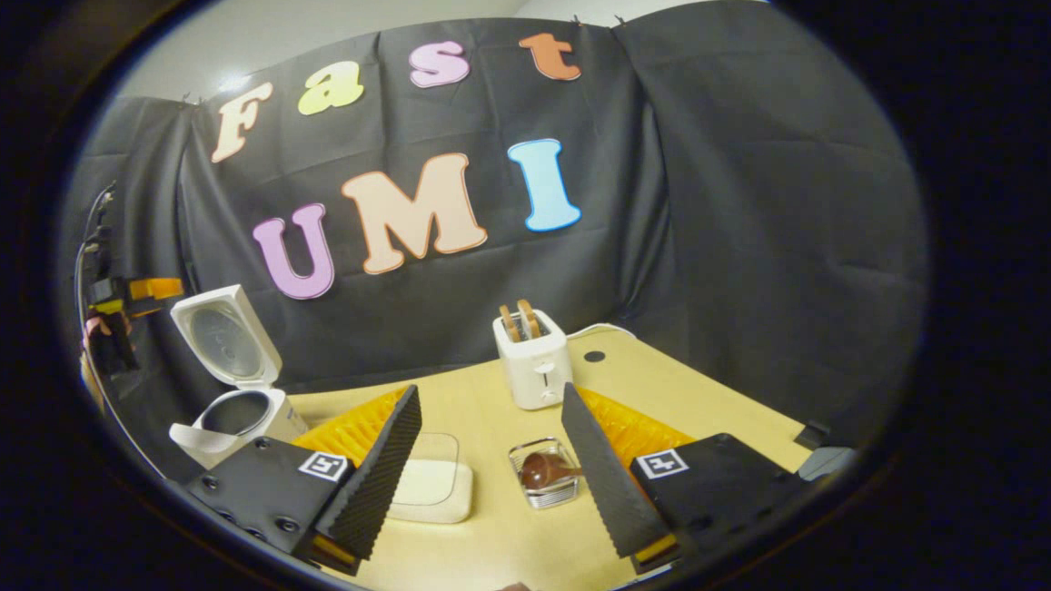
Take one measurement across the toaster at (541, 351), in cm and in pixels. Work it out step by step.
Real span ~ 12.4 cm
Opposite edges: (503, 363), (566, 344)
Apparent span = sqrt((566 - 503)**2 + (363 - 344)**2) = 66 px
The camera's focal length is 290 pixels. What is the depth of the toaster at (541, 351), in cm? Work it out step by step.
Distance = focal length * real span / apparent span = 290 * 12.4 / 66 = 54.5 cm
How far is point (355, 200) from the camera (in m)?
0.74
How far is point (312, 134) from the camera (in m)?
0.67
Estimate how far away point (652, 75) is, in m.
0.72
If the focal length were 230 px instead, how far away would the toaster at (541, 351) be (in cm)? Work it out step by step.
Distance = focal length * real span / apparent span = 230 * 12.4 / 66 = 43.2 cm
